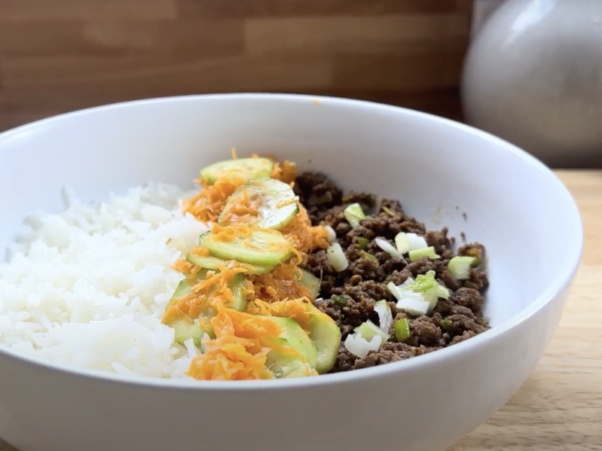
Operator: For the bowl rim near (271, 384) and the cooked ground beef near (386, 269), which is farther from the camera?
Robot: The cooked ground beef is farther.
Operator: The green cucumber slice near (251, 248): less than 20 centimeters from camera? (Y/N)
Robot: N.
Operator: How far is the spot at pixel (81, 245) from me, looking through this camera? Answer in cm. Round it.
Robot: It's about 41 centimeters away.
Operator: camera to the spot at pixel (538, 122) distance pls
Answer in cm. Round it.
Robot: Maybe 49 centimeters.
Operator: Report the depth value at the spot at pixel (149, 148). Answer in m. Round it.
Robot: Roughly 0.45 meters from the viewpoint.
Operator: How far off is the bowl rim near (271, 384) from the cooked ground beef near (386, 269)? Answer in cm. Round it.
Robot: They're about 14 centimeters apart.
